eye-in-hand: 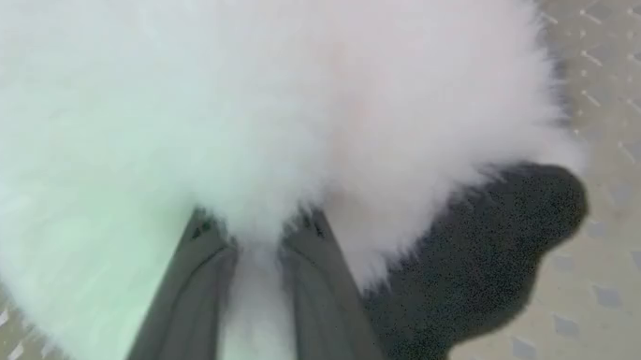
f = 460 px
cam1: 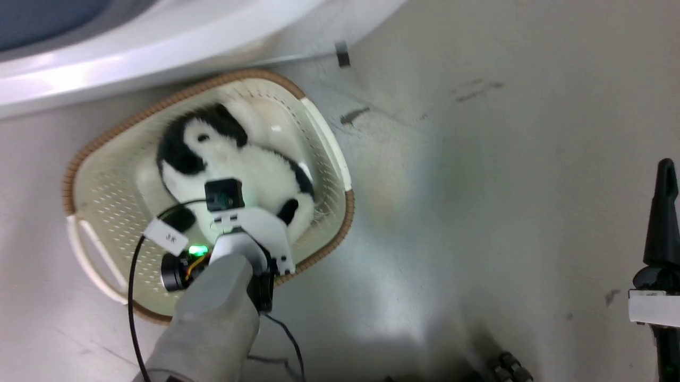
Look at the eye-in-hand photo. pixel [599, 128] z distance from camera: 15.4 cm.
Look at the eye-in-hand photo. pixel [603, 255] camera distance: 14.0 cm.
